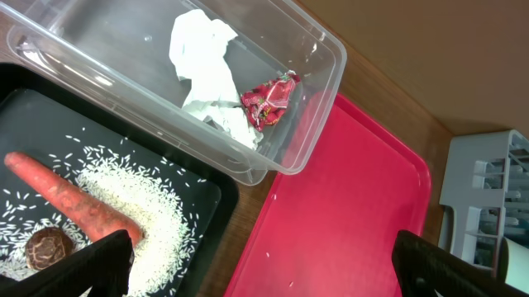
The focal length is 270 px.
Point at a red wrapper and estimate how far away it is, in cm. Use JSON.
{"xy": [265, 101], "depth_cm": 36.2}
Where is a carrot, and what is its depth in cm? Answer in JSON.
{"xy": [97, 219], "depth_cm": 25.7}
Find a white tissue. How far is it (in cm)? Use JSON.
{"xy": [201, 35], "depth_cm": 32.5}
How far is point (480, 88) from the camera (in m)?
0.461
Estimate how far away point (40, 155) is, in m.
0.271
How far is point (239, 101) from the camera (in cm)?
32.9
